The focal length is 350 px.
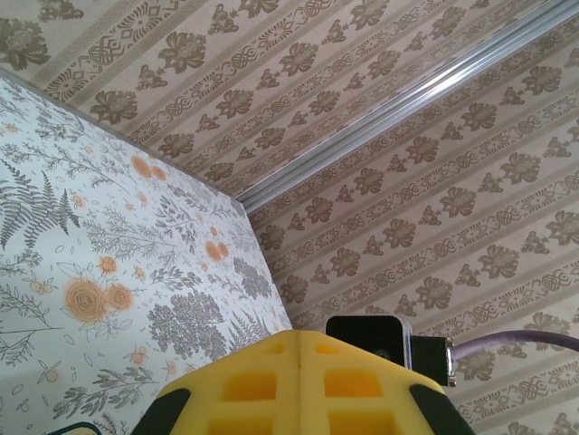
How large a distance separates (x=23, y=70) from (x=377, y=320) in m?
0.510

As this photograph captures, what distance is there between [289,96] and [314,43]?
11.3cm

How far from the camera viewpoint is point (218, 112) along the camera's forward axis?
2.073ft

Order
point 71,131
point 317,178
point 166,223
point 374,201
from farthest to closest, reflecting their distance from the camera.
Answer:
point 317,178 > point 374,201 > point 166,223 > point 71,131

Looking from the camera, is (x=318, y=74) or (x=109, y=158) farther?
(x=318, y=74)

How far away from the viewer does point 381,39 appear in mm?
635

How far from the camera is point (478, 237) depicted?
70.1cm

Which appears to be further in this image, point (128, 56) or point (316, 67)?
point (316, 67)

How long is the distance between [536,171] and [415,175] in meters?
0.227

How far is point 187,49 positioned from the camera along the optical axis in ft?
1.645

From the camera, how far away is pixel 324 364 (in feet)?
0.236

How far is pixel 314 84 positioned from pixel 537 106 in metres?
0.465

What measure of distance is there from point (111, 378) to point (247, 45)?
474 millimetres

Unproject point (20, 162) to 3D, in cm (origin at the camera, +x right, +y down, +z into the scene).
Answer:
(-27.7, -5.6, 35.5)

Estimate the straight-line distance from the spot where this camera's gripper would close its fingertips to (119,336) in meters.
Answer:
0.324

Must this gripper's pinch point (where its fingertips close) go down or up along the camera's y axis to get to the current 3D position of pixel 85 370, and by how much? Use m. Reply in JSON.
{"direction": "down", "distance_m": 0.098}

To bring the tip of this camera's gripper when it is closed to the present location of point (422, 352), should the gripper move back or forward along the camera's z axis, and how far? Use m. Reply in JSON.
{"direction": "forward", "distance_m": 0.080}

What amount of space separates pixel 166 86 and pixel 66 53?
0.135 metres

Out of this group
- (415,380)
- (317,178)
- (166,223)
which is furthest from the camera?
(317,178)

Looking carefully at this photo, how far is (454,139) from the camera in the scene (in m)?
0.764

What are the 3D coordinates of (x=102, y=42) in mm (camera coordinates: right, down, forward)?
(-242, -224, 445)

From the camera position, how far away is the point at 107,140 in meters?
0.506

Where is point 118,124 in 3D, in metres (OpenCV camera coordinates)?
(-0.280, -0.150, 0.561)

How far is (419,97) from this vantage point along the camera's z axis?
79.5 centimetres

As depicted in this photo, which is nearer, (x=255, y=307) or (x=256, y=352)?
(x=256, y=352)

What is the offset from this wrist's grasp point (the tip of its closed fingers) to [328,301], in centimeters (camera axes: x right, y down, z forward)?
(7.9, 15.1, 69.1)

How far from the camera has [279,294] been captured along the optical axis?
2.740 feet
